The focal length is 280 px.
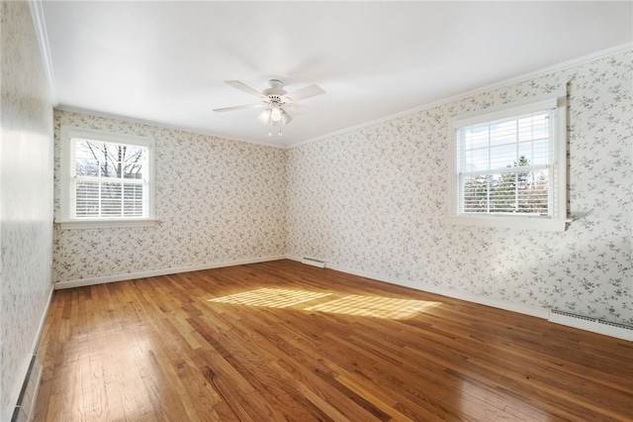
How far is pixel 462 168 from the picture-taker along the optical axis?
3467 millimetres

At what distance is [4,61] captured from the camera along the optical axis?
4.33 ft

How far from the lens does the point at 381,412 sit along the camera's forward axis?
1532mm

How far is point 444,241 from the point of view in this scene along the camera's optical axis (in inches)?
142

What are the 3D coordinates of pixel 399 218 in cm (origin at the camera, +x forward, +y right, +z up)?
(412, 121, -11)

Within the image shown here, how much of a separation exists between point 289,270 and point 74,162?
3564mm

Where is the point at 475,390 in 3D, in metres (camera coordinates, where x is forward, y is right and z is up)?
(1.72, 0.97, -1.10)

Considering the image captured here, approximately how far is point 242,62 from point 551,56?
9.41 feet

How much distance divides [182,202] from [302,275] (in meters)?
2.42

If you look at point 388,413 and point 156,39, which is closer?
point 388,413

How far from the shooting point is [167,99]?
359 centimetres

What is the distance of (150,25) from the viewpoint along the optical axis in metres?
2.15

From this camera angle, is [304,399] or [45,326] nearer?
[304,399]

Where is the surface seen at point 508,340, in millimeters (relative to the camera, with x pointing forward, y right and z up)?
(2385, 1625, -1090)

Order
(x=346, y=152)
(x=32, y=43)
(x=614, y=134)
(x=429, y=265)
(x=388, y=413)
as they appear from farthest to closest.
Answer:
(x=346, y=152) > (x=429, y=265) > (x=614, y=134) > (x=32, y=43) > (x=388, y=413)

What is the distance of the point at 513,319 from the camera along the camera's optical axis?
9.29 feet

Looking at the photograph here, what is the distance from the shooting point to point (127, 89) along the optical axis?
3293 millimetres

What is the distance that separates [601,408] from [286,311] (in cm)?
242

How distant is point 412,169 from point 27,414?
409cm

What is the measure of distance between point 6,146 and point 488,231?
3960mm

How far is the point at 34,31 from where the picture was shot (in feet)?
6.75

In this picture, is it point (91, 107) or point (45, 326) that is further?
point (91, 107)

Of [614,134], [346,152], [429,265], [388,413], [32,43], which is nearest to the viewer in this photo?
[388,413]
